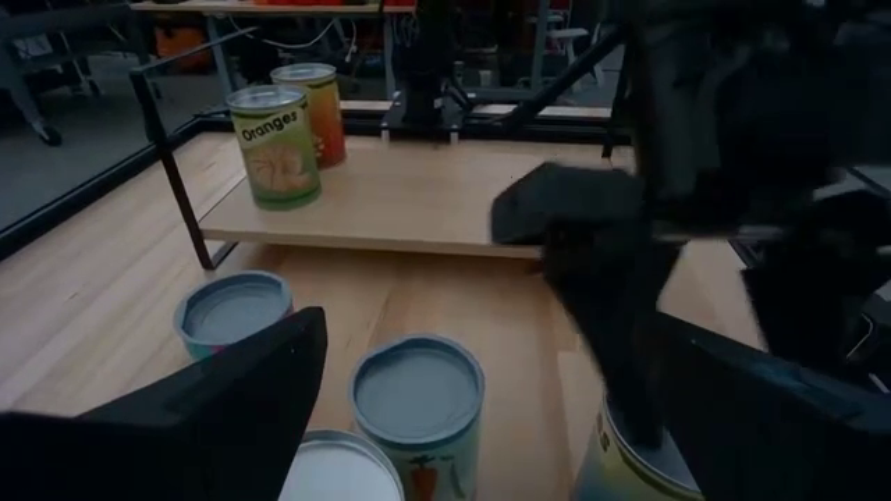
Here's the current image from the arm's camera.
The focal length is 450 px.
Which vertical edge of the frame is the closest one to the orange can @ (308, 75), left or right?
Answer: Left.
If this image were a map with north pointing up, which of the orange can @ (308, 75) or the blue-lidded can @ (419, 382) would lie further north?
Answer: The orange can.
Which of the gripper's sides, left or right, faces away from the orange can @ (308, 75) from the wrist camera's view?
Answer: Right.
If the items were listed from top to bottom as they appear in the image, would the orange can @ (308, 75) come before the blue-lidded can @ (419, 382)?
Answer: Yes.
